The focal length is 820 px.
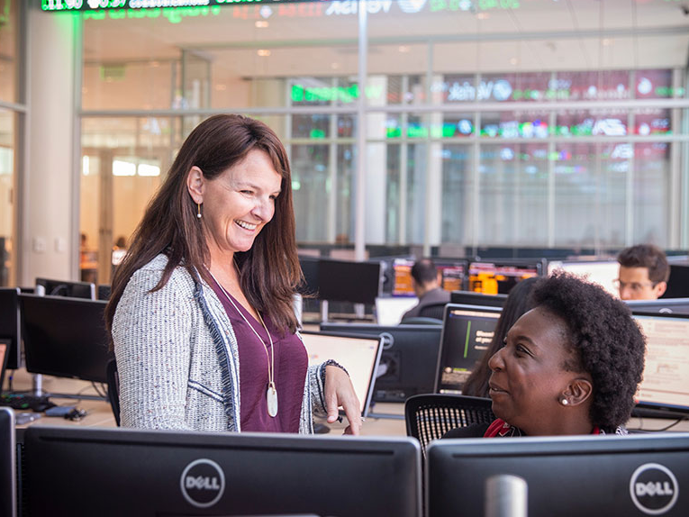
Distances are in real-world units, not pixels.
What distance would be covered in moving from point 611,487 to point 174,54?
8.33m

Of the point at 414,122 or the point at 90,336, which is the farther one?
the point at 414,122

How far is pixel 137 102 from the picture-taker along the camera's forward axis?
28.8 ft

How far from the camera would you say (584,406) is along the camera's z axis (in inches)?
62.7

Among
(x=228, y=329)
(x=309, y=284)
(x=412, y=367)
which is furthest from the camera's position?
(x=309, y=284)

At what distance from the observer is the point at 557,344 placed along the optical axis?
1.61m

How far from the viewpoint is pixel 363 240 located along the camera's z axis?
8.36m

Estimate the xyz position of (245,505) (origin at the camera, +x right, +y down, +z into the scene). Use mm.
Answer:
(-126, 314, 1051)

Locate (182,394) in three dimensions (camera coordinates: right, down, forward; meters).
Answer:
(-0.28, 0.24, 1.44)

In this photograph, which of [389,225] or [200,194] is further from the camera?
[389,225]

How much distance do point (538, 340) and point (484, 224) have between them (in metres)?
7.05

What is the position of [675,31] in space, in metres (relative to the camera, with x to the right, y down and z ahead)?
(3.11, -2.13, 7.64)

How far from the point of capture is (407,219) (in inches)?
335

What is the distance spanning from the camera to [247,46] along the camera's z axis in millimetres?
8551

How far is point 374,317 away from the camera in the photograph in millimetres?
6779

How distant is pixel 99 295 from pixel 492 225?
4522mm

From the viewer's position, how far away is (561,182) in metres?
8.38

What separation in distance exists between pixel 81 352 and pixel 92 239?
537 centimetres

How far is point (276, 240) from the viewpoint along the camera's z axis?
6.31 feet

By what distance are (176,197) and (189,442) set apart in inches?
27.9

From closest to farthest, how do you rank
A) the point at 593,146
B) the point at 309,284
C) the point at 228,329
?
the point at 228,329, the point at 309,284, the point at 593,146

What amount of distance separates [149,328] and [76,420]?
2555 millimetres
